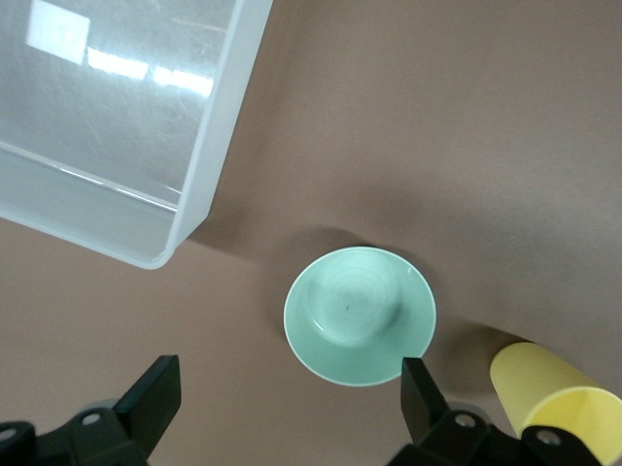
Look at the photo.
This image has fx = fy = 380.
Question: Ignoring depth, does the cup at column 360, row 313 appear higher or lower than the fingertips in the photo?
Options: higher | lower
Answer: higher

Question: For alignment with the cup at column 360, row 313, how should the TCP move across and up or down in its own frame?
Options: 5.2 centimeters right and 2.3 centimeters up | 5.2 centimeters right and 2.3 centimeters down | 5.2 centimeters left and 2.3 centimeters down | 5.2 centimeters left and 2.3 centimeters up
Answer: 5.2 centimeters right and 2.3 centimeters down

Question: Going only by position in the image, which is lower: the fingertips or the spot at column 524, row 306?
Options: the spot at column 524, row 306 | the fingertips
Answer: the fingertips

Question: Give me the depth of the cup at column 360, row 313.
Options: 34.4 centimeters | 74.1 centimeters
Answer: 34.4 centimeters

